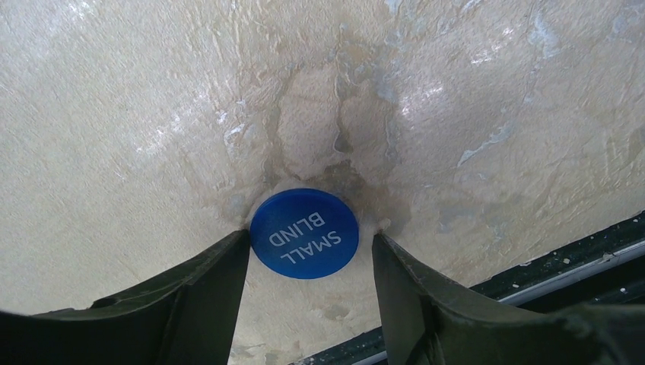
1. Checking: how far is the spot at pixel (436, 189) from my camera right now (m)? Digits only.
0.139
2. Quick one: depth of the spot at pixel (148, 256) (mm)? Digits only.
157
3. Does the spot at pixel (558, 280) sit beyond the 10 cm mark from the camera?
yes
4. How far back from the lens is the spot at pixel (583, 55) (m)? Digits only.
0.113
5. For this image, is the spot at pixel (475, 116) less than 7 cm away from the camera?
no
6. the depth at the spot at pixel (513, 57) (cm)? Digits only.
11.3
